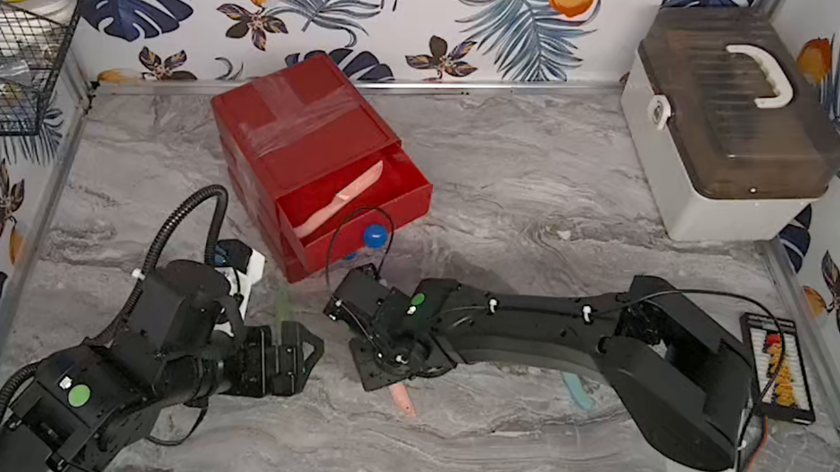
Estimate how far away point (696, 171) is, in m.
0.937
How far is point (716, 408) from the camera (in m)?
0.494
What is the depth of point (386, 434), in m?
0.853
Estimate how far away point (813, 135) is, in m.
0.954
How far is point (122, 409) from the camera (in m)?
0.482
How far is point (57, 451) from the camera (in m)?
0.461
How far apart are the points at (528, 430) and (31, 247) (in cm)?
80.8
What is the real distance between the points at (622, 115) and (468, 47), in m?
0.301
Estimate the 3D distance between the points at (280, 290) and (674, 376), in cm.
58.4
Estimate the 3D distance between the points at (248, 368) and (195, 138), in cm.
62.2
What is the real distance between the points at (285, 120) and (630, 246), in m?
0.567
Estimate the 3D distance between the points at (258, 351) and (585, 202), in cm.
66.5
